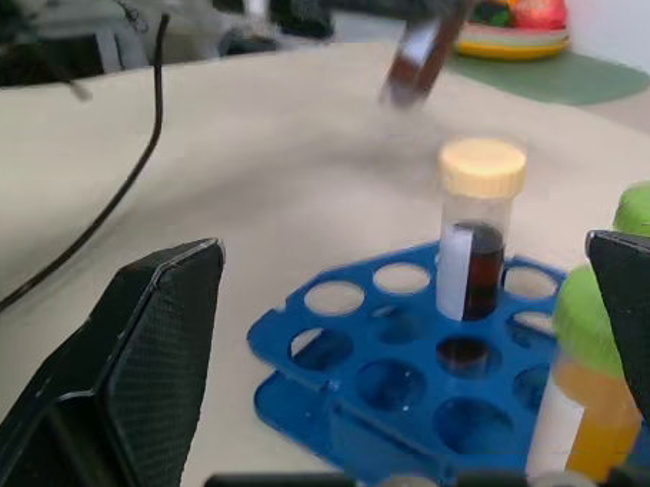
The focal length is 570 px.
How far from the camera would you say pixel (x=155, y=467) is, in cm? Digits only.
7.1
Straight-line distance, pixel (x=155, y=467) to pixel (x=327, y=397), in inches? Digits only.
5.8
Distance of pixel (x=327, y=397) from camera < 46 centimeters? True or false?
True
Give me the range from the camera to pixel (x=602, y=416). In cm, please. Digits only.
14.6
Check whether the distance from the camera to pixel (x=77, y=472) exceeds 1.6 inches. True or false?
True
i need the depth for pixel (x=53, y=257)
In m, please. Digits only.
0.371
